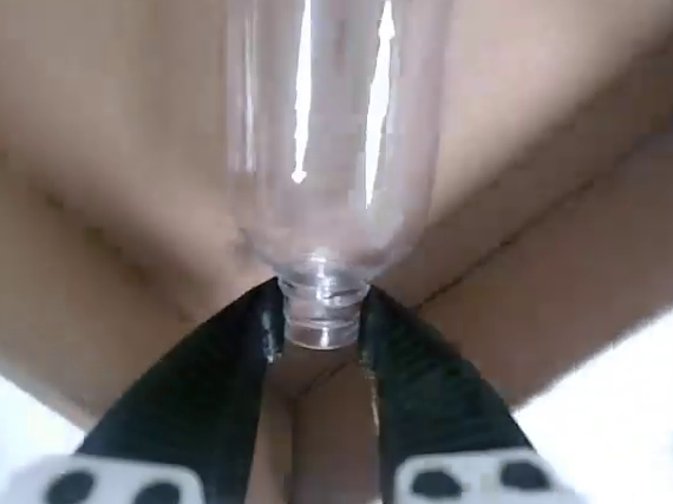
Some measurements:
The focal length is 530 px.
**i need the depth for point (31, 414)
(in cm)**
From the lens, point (31, 414) is about 16.2 cm away.

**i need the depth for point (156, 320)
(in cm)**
From the lens, point (156, 320) is about 14.8 cm away.

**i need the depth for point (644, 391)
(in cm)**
From the lens, point (644, 391) is about 17.1 cm away.

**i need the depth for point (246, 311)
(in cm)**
From the lens, point (246, 311) is about 12.0 cm away.

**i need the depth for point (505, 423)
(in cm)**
From the lens, point (505, 423) is about 8.9 cm away.

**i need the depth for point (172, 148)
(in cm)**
From the lens, point (172, 148) is about 13.6 cm away.

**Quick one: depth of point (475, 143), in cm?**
Point (475, 143) lies at roughly 13.7 cm from the camera.

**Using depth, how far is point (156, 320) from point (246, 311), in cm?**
The straight-line distance between point (156, 320) and point (246, 311) is 4.1 cm.

